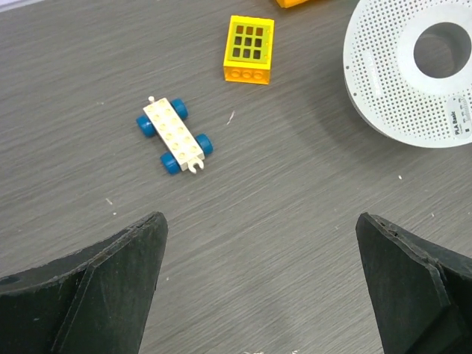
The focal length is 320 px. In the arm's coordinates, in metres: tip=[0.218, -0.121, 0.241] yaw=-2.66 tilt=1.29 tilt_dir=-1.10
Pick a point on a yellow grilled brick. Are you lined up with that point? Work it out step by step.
Yellow grilled brick: at (249, 49)
Where the gripper would land if it went straight down: (255, 280)
Gap right in the image ≈ -0.018 m
Gap up in the image ≈ 0.306 m
Image right, in the arm's axes = (cos(yaw), sin(yaw)) = (cos(-2.66), sin(-2.66)) = (-0.886, -0.463)
Image up, in the arm's axes = (-sin(yaw), cos(yaw)) = (0.463, -0.886)
Move = gap right × image right + gap up × image up = -0.018 × (-0.886, -0.463) + 0.306 × (0.463, -0.886) = (0.158, -0.263) m
Goal = tip + move = (0.218, -0.121) + (0.158, -0.263) = (0.376, -0.384) m
Length of the move = √(0.158² + (-0.263)²) = 0.307 m
Lined up (within 0.02 m)? 0.307 ≥ 0.02, so no
